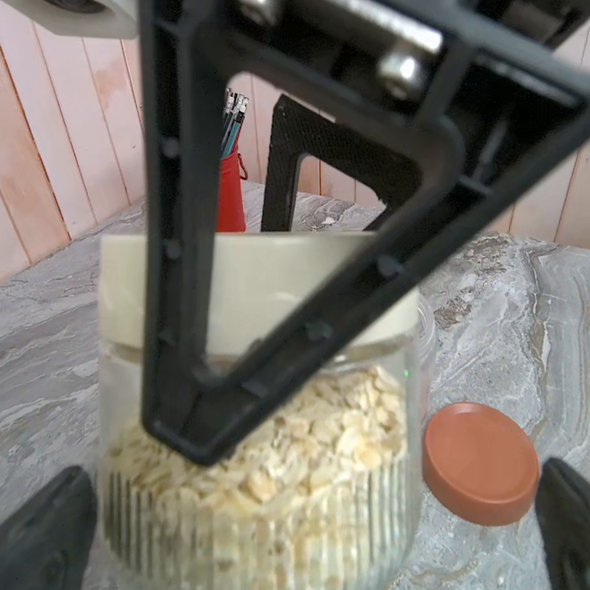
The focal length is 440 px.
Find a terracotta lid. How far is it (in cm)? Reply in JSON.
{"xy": [480, 461], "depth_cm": 31.6}
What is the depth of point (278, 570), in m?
0.078
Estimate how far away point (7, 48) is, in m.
0.539
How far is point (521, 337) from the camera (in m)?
0.450
